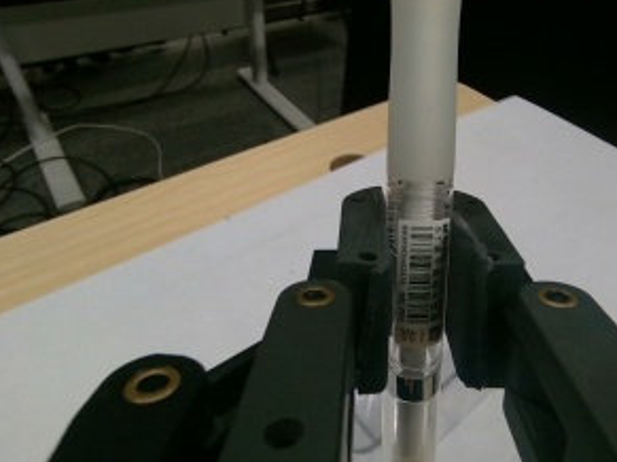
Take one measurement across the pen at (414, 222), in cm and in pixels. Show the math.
True span ~ 1.2 cm
Endpoints: (388, 222), (448, 224)
Apparent span = sqrt((448 - 388)**2 + (224 - 222)**2) = 60 px
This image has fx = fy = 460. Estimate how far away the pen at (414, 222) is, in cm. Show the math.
Distance from the camera = focal length * true span / apparent span = 460 * 1.2 / 60 = 9.2 cm
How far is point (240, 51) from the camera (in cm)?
202.1
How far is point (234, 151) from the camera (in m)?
1.506
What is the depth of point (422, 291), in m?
0.098
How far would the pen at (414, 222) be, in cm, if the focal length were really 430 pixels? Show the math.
Distance from the camera = focal length * true span / apparent span = 430 * 1.2 / 60 = 8.6 cm
